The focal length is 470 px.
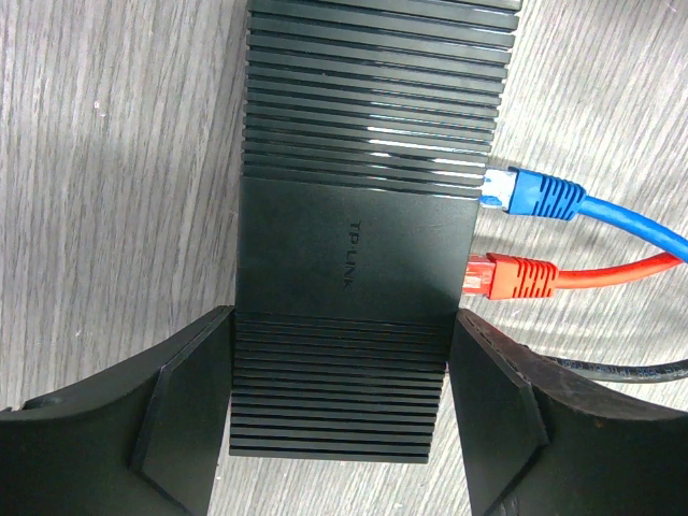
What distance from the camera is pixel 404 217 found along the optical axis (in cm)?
12.7

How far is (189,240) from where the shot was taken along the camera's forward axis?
149 millimetres

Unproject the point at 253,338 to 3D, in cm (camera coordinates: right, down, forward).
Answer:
(-2.6, 2.3, 13.5)

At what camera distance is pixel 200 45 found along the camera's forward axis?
0.432 ft

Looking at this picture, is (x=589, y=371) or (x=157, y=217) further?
(x=589, y=371)

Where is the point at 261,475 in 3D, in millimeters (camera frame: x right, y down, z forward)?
(-33, 87, 184)

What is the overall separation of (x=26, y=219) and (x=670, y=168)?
21.8cm

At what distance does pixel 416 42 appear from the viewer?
0.370 feet

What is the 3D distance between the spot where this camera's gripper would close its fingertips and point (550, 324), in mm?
90

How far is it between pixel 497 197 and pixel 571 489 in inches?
3.48

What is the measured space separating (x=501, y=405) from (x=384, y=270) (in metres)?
0.05

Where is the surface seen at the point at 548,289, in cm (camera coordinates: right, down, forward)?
(6.6, 1.0, 14.9)

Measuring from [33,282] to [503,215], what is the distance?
0.16m

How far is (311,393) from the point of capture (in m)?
0.14

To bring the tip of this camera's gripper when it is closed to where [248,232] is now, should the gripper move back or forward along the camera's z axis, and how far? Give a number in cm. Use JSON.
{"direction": "back", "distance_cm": 2.4}

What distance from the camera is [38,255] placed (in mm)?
143

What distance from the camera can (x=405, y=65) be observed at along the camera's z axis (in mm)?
114

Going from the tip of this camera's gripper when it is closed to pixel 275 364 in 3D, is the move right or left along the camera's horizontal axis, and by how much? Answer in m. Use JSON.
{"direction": "left", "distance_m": 0.018}

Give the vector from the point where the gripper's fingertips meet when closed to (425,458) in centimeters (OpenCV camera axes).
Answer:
(2.9, 4.7, 0.3)

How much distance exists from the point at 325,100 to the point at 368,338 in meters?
0.07

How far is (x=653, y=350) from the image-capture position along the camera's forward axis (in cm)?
19.5

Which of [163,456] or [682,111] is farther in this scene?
[682,111]

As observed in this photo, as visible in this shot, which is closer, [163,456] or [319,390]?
[163,456]

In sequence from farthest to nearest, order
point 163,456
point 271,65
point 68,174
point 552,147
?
point 552,147, point 68,174, point 271,65, point 163,456

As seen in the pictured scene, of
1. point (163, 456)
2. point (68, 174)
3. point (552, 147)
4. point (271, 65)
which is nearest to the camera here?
point (163, 456)

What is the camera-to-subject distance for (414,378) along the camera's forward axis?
143mm

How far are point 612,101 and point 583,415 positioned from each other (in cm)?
13.5
